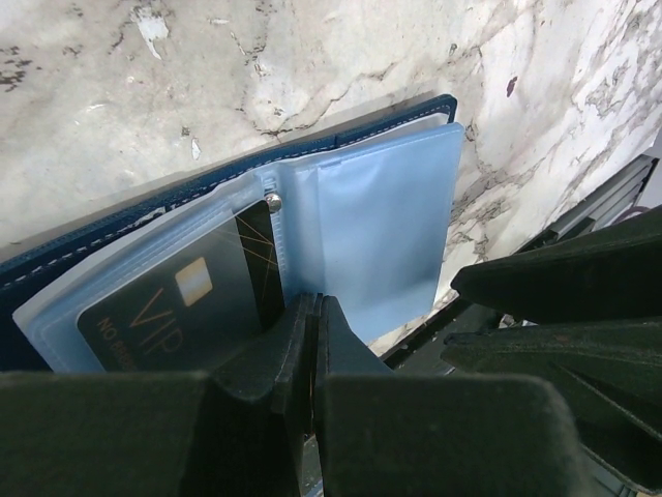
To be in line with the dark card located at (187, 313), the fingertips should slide 0.030 m to the left.
